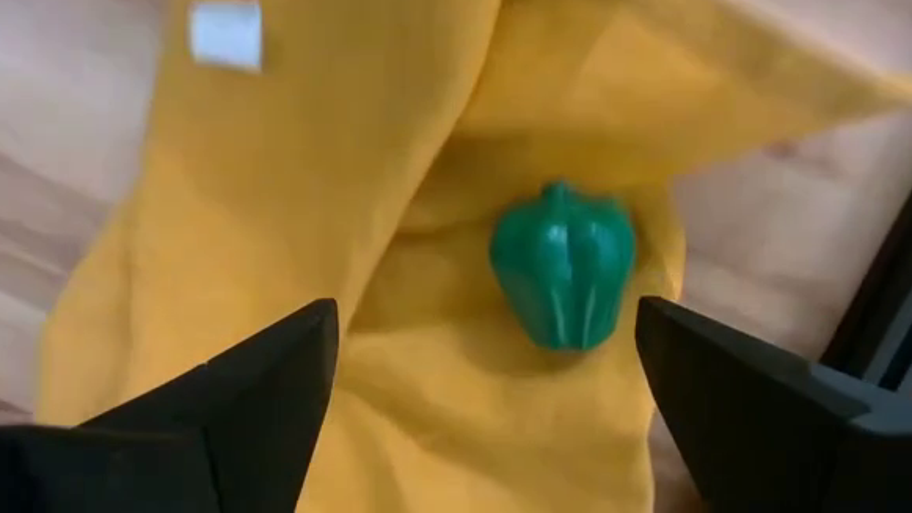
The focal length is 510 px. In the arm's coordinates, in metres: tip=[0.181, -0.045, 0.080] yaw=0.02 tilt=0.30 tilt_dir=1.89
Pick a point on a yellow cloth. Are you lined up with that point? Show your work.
Yellow cloth: at (485, 71)
Going straight down, the gripper lands at: (494, 272)
Offset right in the picture ≈ -0.004 m
Offset up in the picture ≈ 0.066 m
Picture right, in the arm's axes = (cos(yaw), sin(yaw)) = (cos(0.02), sin(0.02)) = (1.000, 0.020)
Picture up, in the arm's axes = (-sin(yaw), cos(yaw)) = (-0.020, 1.000)
Move = offset right × picture right + offset up × picture up = -0.004 × (1.000, 0.020) + 0.066 × (-0.020, 1.000) = (-0.005, 0.066) m
Target = tip + move = (0.181, -0.045) + (-0.005, 0.066) = (0.176, 0.021) m
Length of the move = √((-0.005)² + 0.066²) = 0.066 m
Lined up (within 0.02 m)? 0.066 ≥ 0.02, so no
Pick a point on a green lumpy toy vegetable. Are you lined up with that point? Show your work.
Green lumpy toy vegetable: at (562, 240)
Going straight down, the gripper lands at: (494, 272)
Offset right in the picture ≈ 0.021 m
Offset up in the picture ≈ 0.012 m
Picture right, in the arm's axes = (cos(yaw), sin(yaw)) = (cos(0.02), sin(0.02)) = (1.000, 0.020)
Picture up, in the arm's axes = (-sin(yaw), cos(yaw)) = (-0.020, 1.000)
Move = offset right × picture right + offset up × picture up = 0.021 × (1.000, 0.020) + 0.012 × (-0.020, 1.000) = (0.021, 0.012) m
Target = tip + move = (0.181, -0.045) + (0.021, 0.012) = (0.202, -0.033) m
Length of the move = √(0.021² + 0.012²) = 0.024 m
Lined up (within 0.02 m)? 0.024 ≥ 0.02, so no
